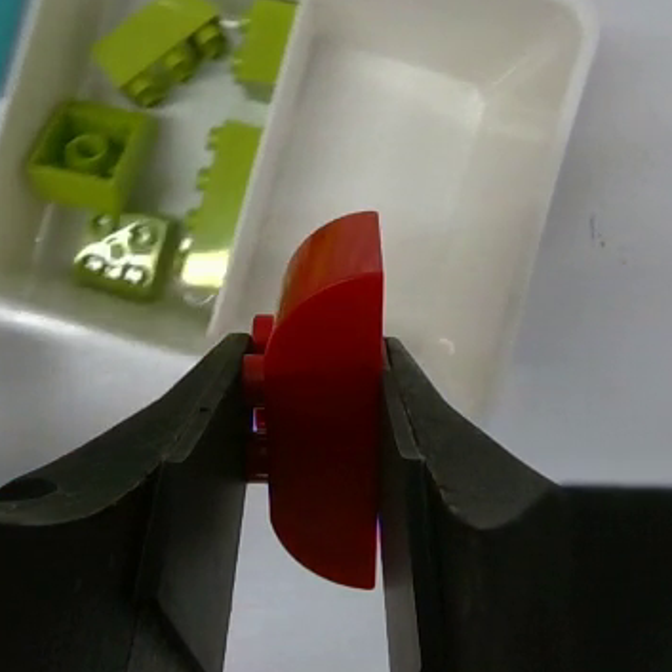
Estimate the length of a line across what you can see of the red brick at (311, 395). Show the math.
Physical size ≈ 6.1 cm
Endpoints: (305, 566), (318, 229)
Apparent size = √((318 - 305)² + (566 - 229)²) = 337 px
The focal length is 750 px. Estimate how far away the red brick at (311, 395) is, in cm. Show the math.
Depth = focal length × physical size / apparent size = 750 × 6.1 / 337 = 13.6 cm
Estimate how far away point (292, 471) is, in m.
0.128
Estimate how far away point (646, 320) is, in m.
0.315
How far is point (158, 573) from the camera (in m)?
0.070
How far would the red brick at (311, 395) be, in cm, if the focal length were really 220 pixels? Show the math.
Depth = focal length × physical size / apparent size = 220 × 6.1 / 337 = 4.0 cm
